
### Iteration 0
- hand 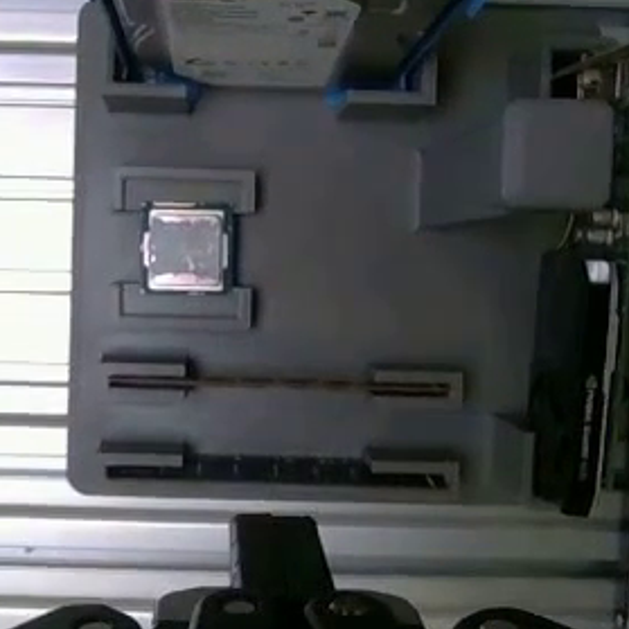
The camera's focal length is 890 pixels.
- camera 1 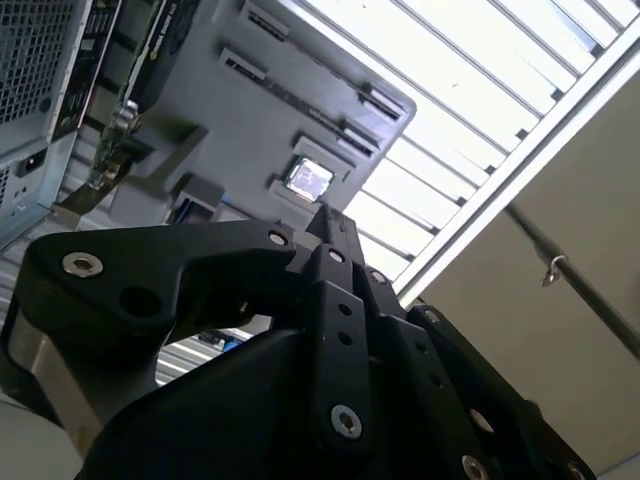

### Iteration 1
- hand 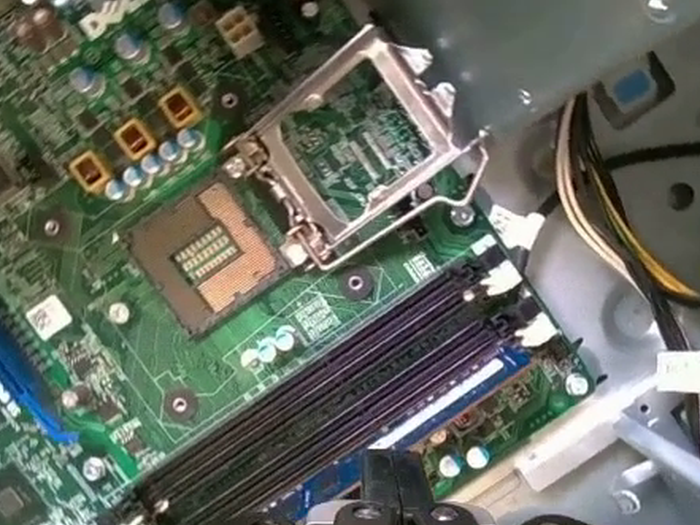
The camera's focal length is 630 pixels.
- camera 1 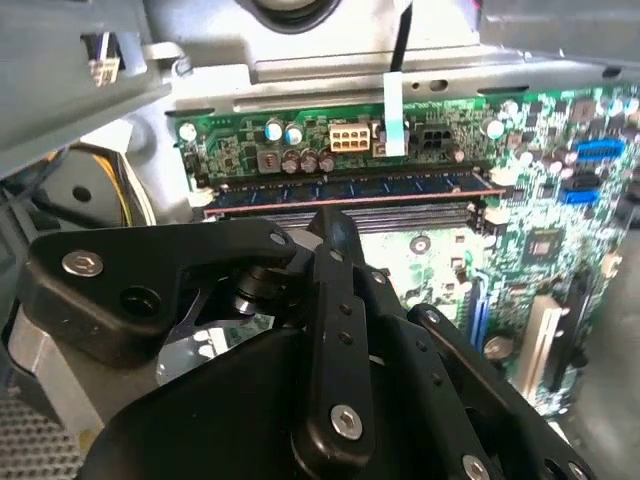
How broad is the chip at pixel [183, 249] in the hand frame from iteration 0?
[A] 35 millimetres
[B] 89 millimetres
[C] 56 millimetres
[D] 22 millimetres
A
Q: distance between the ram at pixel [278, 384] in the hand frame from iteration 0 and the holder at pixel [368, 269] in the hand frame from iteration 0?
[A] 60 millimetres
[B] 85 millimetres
A
